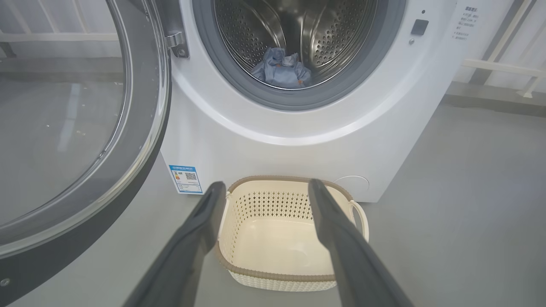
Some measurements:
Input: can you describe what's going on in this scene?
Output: a white front-loading washing machine stands on a grey floor with its door swung open and some bluish fabric inside the drum. an empty cream basket sits on the floor in front of it, between two dark gripper fingers.
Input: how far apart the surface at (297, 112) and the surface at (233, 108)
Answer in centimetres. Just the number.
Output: 12.5
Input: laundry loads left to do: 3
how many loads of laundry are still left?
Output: 3 loads left
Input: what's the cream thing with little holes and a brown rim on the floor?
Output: it's a plastic laundry basket.
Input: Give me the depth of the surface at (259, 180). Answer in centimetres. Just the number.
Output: 47.8
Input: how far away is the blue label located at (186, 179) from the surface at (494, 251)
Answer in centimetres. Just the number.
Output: 77.8
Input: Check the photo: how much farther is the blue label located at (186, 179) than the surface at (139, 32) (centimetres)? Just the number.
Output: 29.0
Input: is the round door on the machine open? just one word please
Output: yes
